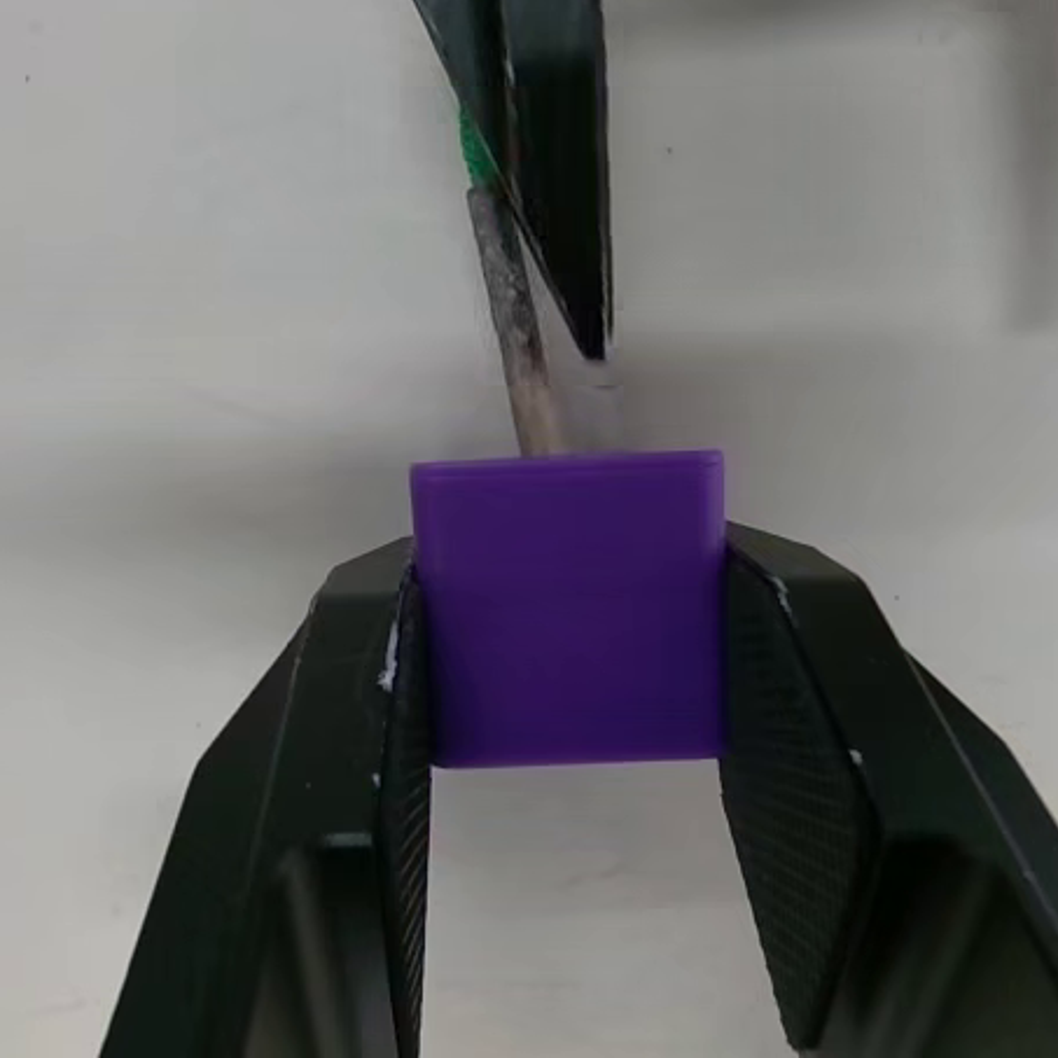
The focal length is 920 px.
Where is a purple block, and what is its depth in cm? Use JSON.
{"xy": [571, 573], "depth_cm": 8.3}
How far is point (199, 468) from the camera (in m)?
0.109
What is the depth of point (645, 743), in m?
0.085
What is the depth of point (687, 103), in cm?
10.8
